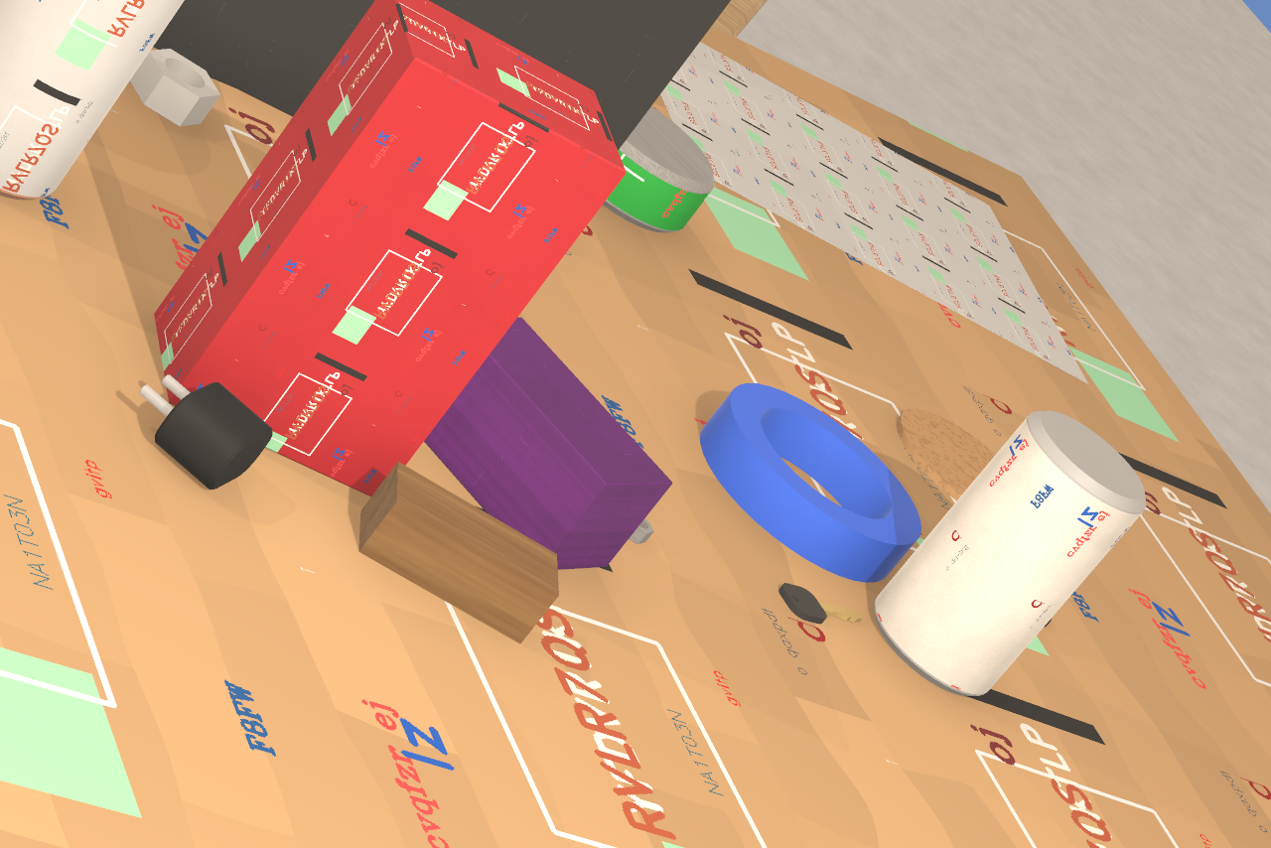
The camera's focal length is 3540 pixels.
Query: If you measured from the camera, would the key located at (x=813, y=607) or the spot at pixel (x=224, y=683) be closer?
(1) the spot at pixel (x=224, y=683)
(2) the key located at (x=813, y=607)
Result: 1
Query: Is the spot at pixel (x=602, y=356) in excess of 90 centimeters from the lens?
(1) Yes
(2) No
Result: 1
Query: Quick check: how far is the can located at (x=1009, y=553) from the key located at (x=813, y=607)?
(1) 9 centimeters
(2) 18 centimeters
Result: 1
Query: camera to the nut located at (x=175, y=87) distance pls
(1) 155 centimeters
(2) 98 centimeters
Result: 1
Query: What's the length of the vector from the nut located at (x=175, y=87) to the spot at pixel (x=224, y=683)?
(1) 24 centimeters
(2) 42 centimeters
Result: 2
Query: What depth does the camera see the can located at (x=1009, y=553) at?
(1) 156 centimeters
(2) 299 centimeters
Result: 1
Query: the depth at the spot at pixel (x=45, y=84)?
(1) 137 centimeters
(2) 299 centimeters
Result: 1
